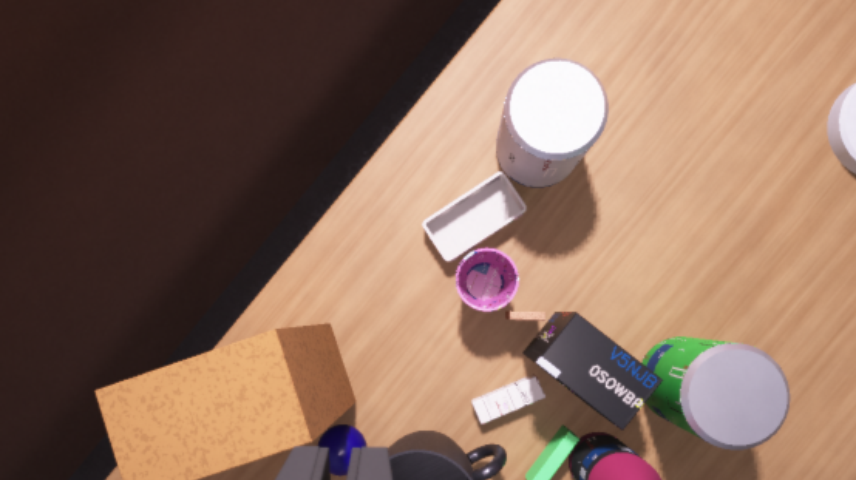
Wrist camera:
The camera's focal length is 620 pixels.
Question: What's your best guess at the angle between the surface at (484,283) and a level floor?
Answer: 0 degrees.

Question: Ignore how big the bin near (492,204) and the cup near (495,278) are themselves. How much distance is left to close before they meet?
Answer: 0.01 metres.

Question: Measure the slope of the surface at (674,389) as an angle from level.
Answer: 89 degrees.

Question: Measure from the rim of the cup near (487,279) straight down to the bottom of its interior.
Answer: 0.06 metres.

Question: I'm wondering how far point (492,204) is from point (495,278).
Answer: 0.07 metres.

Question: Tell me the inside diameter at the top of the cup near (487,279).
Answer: 0.05 metres.

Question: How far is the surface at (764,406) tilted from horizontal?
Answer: 0 degrees.

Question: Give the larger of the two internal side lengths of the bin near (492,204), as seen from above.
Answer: 0.08 metres.

